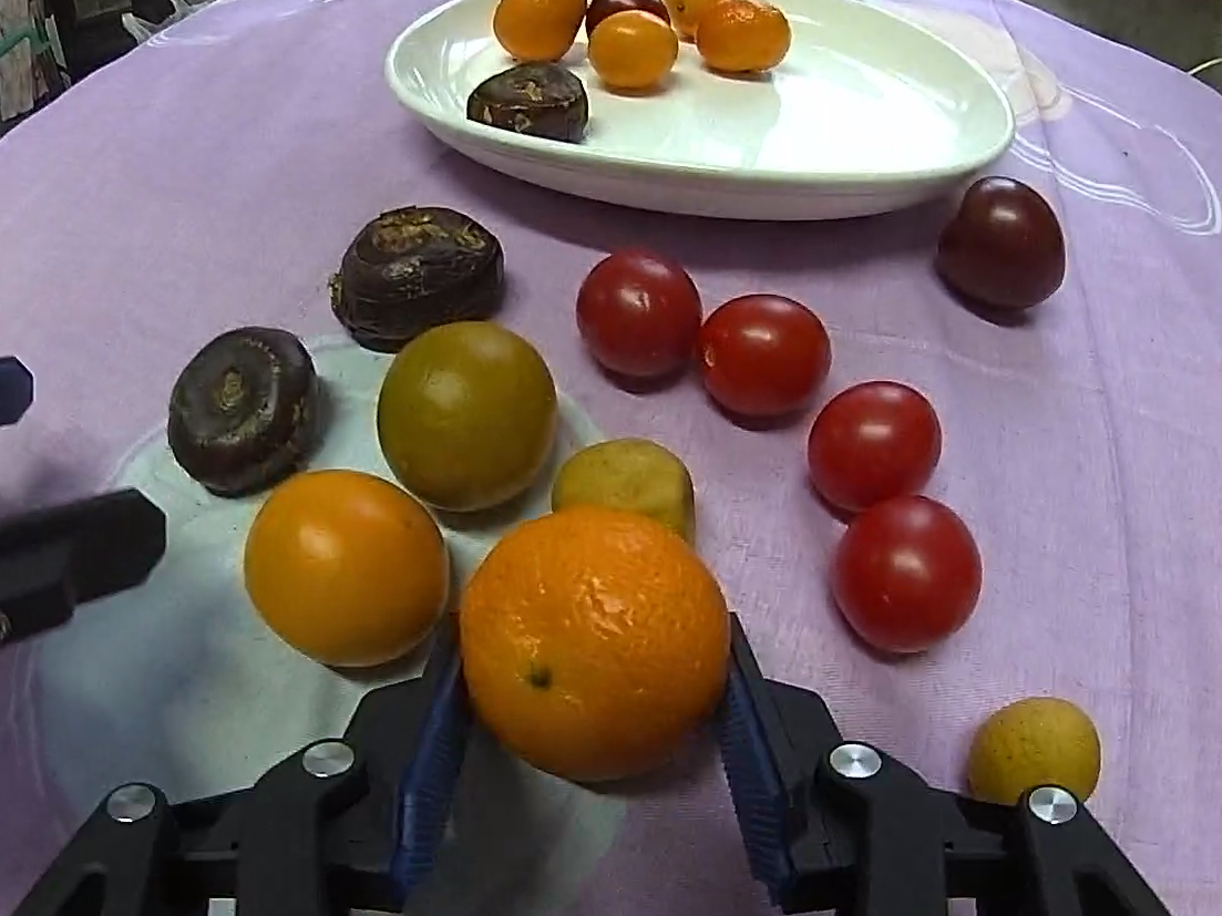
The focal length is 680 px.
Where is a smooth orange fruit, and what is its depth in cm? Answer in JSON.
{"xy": [593, 621], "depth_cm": 9.5}
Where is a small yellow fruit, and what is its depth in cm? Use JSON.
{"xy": [1036, 741], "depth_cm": 9.3}
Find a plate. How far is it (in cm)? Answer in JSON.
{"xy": [876, 116], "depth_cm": 24.6}
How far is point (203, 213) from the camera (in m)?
0.229
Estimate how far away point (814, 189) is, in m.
0.164
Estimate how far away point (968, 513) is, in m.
0.144
